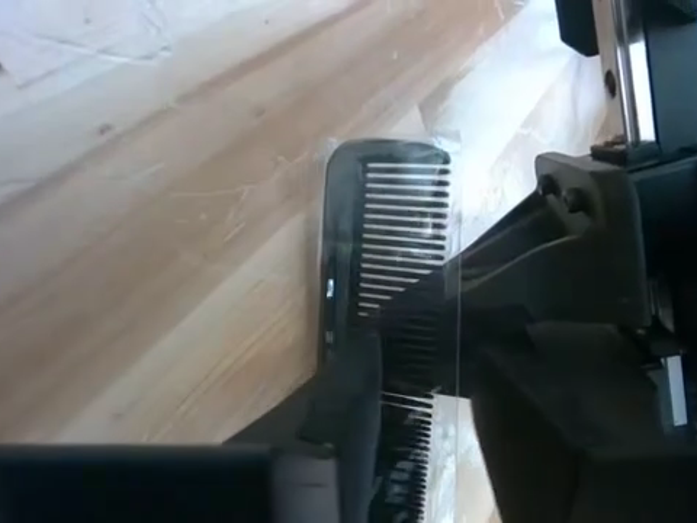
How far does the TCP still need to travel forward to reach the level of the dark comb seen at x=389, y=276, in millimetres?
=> 6 mm
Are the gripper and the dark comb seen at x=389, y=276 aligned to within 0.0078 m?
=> Nope
